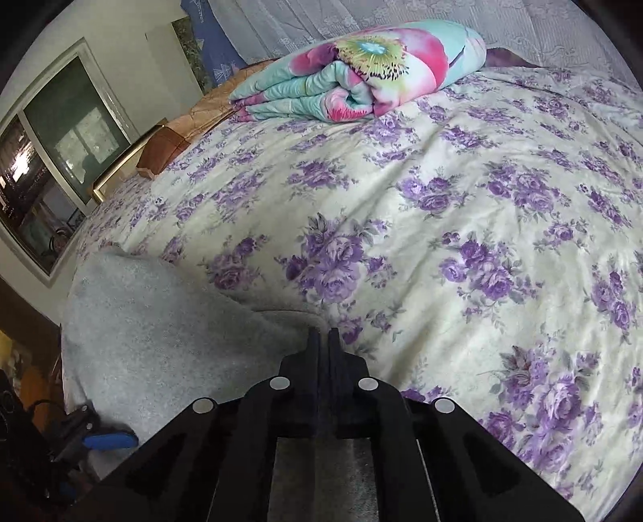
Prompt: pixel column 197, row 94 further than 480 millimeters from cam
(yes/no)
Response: yes

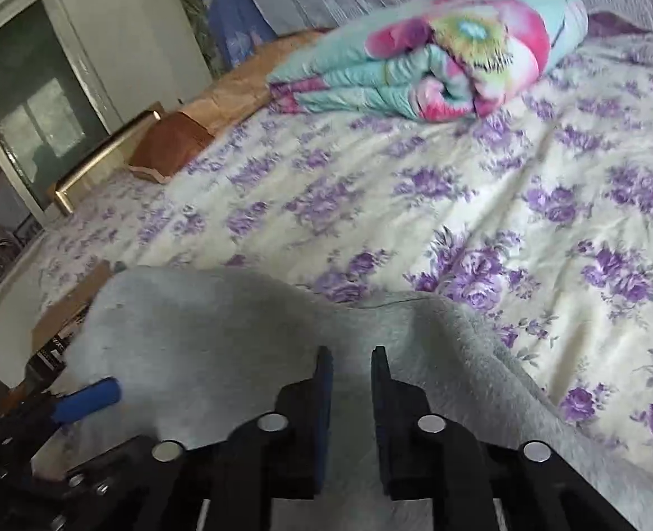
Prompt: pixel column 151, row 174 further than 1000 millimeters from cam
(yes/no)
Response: no

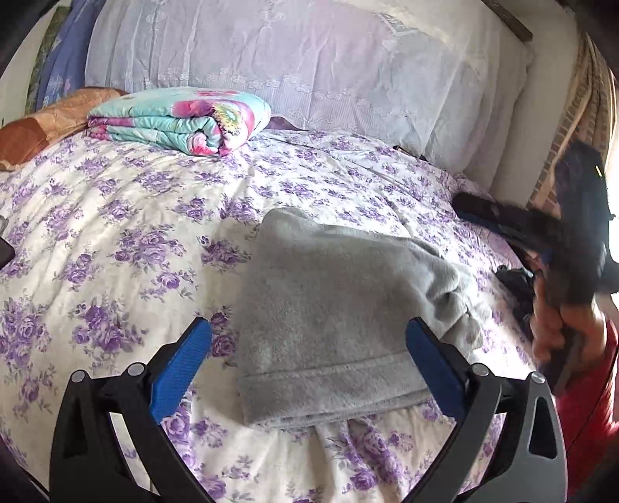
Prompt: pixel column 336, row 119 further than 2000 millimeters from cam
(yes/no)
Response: no

